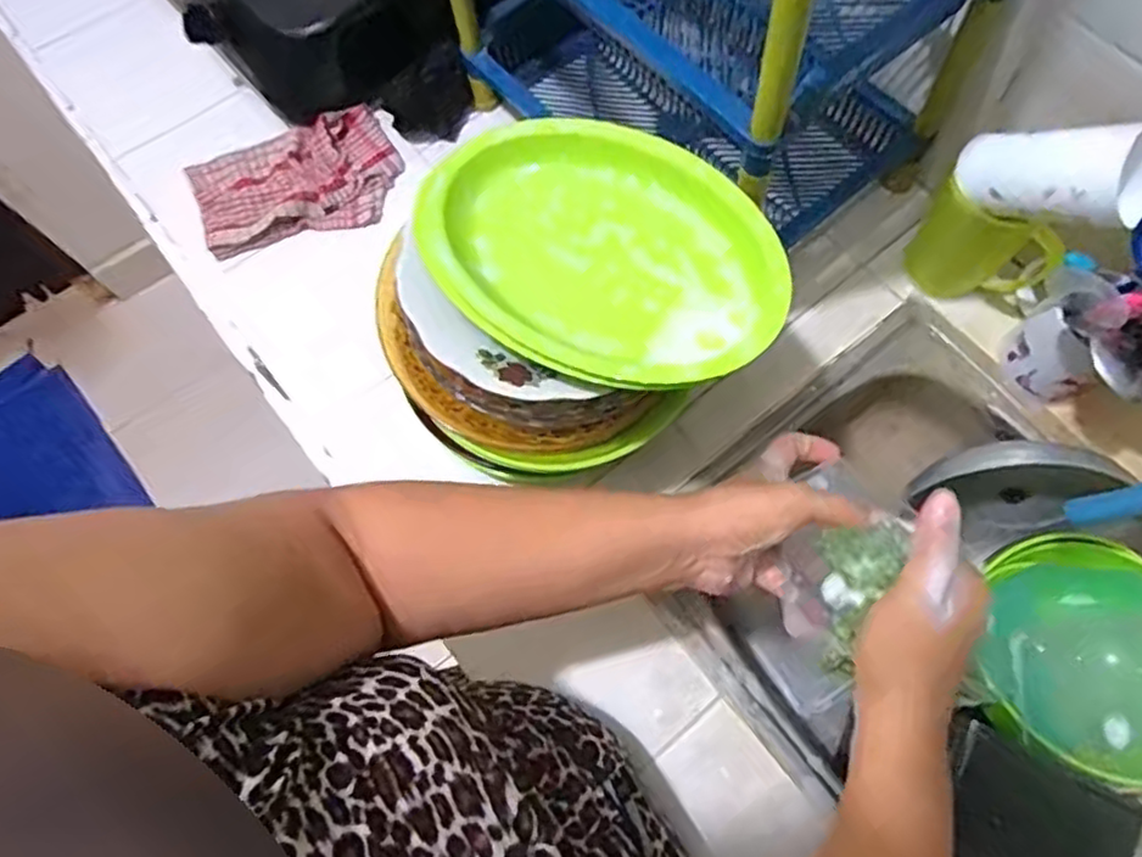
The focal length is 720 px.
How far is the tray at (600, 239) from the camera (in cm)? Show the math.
Endpoints: (418, 187), (785, 324)
Real size: about 24.5 cm
Apparent size = sqrt((785 - 418)^2 + (324 - 187)^2) = 392 px
Depth = focal length * real size / apparent size = 720 * 24.5 / 392 = 45.0 cm
